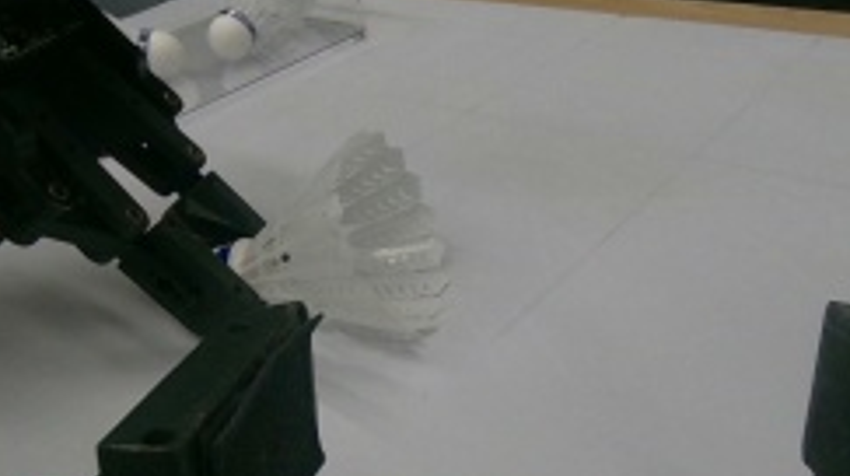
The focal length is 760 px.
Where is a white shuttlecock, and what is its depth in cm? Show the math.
Position in the image: (348, 253)
Edge pixels: (303, 196), (426, 330)
Size in the image = √((426 - 303)² + (330 - 196)²) = 182 px
True size ≈ 5.6 cm
Distance from the camera = focal length · true size / size in the image = 760 · 5.6 / 182 = 23.4 cm
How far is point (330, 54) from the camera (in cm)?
46.6
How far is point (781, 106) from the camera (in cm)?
33.6
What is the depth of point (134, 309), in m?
0.272
